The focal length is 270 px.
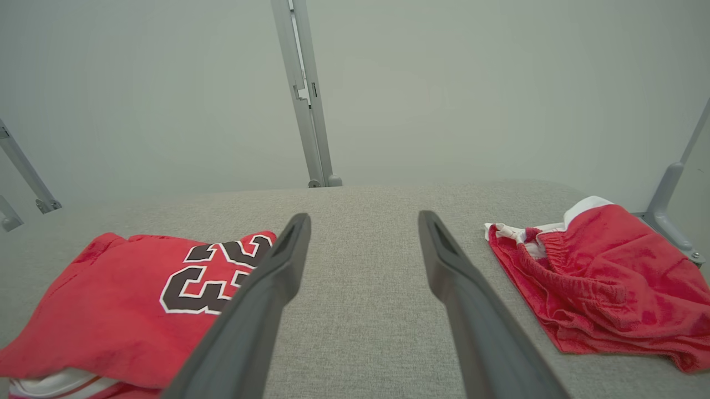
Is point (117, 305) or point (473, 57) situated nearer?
point (117, 305)

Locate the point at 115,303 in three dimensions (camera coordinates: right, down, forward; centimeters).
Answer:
(-20.5, 8.9, 22.7)

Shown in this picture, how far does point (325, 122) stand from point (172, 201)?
0.409 metres

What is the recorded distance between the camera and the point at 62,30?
65.8 cm

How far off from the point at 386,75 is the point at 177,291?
24.37 inches

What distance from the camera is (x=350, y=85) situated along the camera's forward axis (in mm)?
681

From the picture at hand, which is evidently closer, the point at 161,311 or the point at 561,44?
the point at 161,311

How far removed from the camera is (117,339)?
0.195 m

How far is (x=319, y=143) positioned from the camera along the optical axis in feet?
2.519

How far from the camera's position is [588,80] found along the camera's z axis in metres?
0.616

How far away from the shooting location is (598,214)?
0.871ft

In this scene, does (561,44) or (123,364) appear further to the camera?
(561,44)

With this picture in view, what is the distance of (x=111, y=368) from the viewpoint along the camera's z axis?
0.183 metres

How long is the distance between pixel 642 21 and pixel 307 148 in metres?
0.824

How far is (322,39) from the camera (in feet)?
2.086

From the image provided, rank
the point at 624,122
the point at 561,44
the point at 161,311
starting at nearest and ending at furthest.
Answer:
1. the point at 161,311
2. the point at 561,44
3. the point at 624,122

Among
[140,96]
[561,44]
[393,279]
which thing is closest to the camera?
[393,279]

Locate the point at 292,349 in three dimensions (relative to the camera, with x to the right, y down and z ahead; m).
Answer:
(-0.051, 0.124, 0.225)

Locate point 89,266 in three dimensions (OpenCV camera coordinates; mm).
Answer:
(-269, 68, 268)

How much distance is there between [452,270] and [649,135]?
3.098 ft

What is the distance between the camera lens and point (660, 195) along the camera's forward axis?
727 millimetres

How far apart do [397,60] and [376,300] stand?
578 mm

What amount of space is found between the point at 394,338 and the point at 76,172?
118.0 centimetres
